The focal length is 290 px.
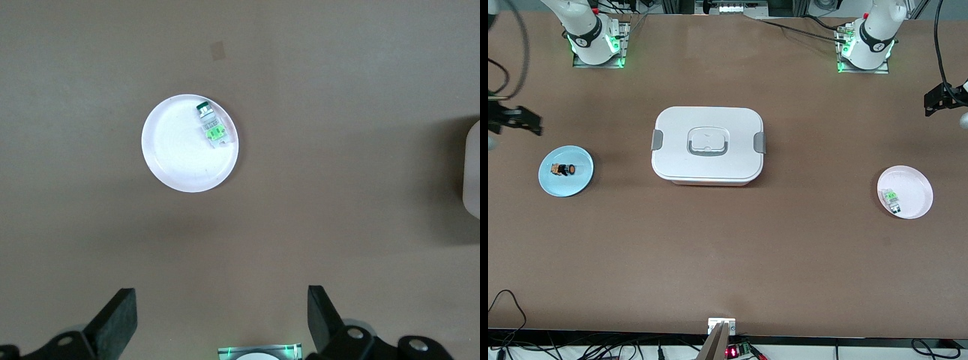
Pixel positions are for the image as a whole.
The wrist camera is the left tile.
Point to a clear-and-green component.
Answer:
(211, 126)

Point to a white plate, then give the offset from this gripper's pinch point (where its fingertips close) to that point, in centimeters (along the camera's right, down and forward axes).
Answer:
(180,161), offset (-11.2, -10.4, 40.8)

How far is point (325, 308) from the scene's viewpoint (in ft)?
0.405

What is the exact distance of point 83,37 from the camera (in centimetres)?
52.7

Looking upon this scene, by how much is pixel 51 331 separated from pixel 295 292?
0.584 meters

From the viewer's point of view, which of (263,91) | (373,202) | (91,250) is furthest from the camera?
(91,250)

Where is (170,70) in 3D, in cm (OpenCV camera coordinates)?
(-13.2, -20.7, 53.4)

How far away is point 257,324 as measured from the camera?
2.138 feet

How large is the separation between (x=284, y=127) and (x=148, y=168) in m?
0.278

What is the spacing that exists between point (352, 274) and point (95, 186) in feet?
1.855

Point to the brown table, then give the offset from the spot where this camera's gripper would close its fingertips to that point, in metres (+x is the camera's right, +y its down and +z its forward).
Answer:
[360, 112], offset (0.229, -0.192, 0.371)

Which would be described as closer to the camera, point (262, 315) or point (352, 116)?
point (352, 116)

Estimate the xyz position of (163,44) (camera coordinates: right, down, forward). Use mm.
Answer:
(-142, -251, 524)

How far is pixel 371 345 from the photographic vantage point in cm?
9.8

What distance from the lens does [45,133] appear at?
1.879 ft

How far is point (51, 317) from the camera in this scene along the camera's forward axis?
2.215 ft

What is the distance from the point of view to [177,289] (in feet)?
2.104

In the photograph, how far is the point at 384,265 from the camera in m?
0.604

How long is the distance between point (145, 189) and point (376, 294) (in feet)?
1.763

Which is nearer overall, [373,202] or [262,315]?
[373,202]
